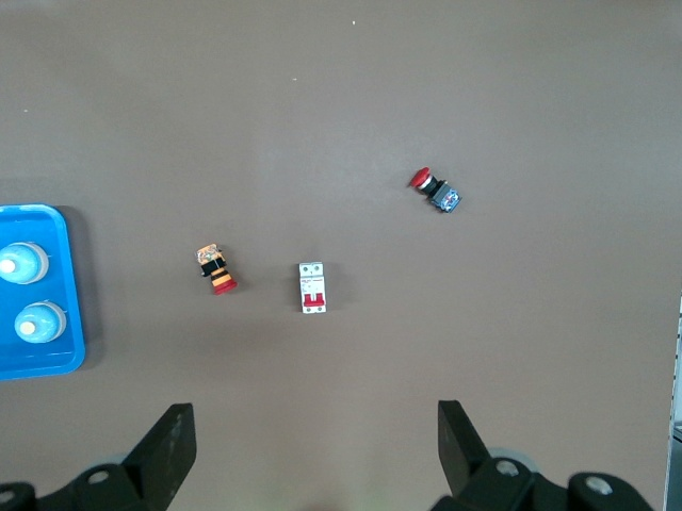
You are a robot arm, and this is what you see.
the tray seen at x=65, y=309 z distance from camera - 64.9 cm
the bells seen at x=25, y=264 z distance from camera - 60.3 cm
the spot at pixel x=407, y=392 z distance from camera - 72.0 cm
